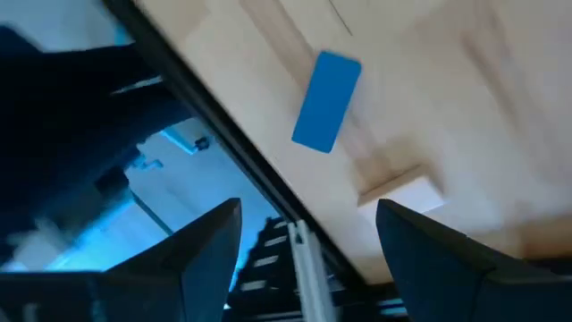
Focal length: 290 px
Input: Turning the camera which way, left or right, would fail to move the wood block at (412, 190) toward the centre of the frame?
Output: Left
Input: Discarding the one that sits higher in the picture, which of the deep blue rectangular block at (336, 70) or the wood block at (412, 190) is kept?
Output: The wood block
